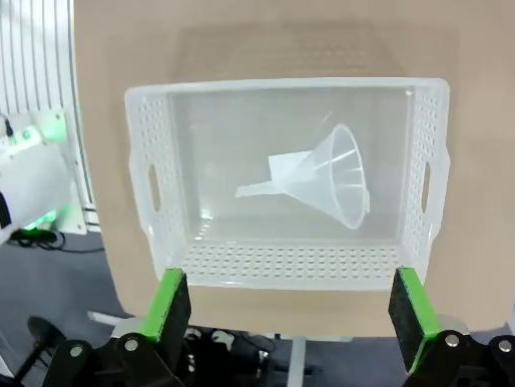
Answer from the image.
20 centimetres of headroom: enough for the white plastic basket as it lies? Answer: yep
